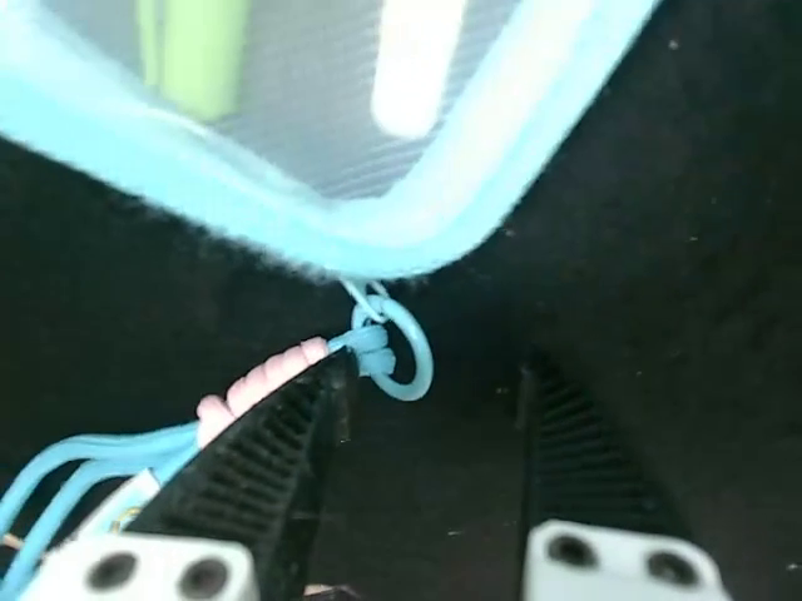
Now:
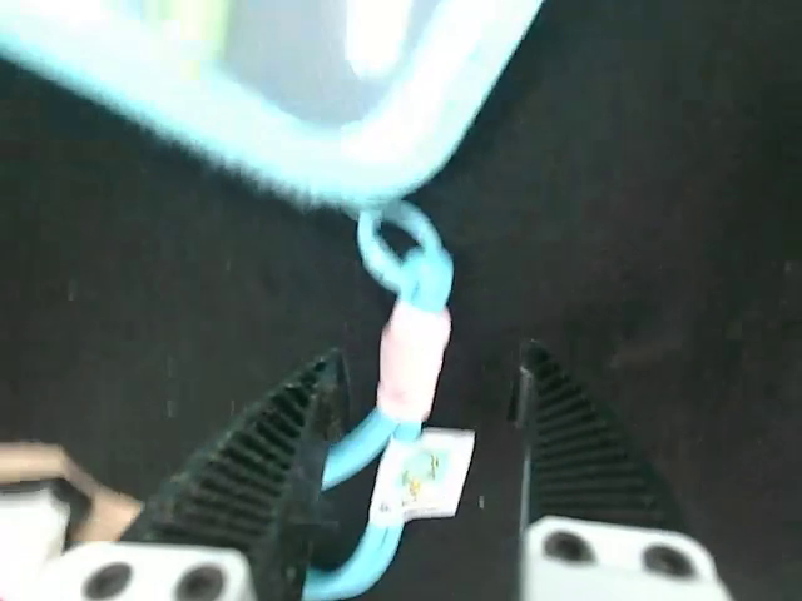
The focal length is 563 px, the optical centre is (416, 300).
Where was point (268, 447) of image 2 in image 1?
on the gripper
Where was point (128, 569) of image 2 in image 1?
on the gripper
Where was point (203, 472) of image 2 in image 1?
on the gripper
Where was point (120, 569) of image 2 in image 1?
on the gripper
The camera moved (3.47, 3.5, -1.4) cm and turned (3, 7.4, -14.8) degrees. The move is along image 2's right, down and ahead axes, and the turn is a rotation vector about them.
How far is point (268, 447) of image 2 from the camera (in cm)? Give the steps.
In image 1: it moves with the camera, so can't triangulate
Depth ≈ 9.8 cm
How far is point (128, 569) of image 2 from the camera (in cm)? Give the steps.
In image 1: it moves with the camera, so can't triangulate
Depth ≈ 7.3 cm
